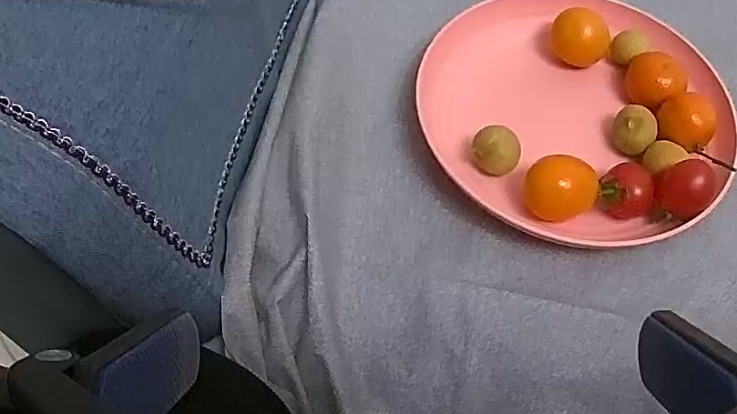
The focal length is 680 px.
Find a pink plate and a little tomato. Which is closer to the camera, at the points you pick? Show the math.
Pink plate: pixel (488, 67), depth: about 43.1 cm
Little tomato: pixel (625, 190), depth: about 35.7 cm
Comparison: 35.7 < 43.1
Closer to the camera: little tomato
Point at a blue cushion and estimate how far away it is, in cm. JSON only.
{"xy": [88, 125], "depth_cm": 24.2}
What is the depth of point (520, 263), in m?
0.35
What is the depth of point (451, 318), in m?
0.33
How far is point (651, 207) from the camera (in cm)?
36.4
